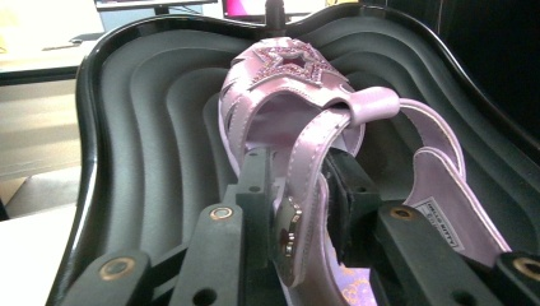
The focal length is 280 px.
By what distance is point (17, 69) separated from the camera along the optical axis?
792 millimetres

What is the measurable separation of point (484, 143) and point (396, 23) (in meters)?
0.132

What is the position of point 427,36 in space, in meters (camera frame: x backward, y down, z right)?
(-0.236, -0.100, 0.135)

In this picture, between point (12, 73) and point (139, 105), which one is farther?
point (12, 73)

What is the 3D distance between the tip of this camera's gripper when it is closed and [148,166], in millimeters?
84

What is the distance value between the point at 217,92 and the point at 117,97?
64 mm

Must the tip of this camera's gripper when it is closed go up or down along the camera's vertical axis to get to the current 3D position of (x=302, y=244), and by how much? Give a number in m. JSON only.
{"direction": "down", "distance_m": 0.018}

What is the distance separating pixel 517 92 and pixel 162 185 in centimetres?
155.9

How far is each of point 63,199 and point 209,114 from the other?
1.572 metres

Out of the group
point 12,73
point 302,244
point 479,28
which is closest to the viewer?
point 302,244

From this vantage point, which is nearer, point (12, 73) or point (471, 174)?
point (471, 174)

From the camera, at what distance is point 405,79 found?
217mm

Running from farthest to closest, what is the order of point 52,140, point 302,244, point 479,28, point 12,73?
point 479,28 → point 52,140 → point 12,73 → point 302,244

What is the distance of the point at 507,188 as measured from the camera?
162 millimetres

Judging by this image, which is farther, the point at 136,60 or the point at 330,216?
the point at 136,60

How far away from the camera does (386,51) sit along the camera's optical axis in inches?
9.12

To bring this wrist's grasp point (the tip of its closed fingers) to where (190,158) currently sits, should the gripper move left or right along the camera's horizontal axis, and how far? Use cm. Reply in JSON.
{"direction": "left", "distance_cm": 5.4}

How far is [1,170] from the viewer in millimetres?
1024

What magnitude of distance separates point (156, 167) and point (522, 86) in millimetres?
1553

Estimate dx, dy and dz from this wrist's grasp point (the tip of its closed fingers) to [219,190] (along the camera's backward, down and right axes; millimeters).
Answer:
(-30, 12, -36)

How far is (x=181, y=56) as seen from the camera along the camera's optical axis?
200mm

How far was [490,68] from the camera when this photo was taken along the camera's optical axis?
4.281 ft

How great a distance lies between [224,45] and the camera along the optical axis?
211 millimetres

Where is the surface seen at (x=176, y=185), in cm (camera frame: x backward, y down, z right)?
(-14.4, 1.7, -4.9)

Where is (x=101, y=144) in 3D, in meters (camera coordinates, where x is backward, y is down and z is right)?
(-0.151, -0.005, -0.093)

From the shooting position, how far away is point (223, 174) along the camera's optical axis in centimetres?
15.0

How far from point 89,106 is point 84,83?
21 mm
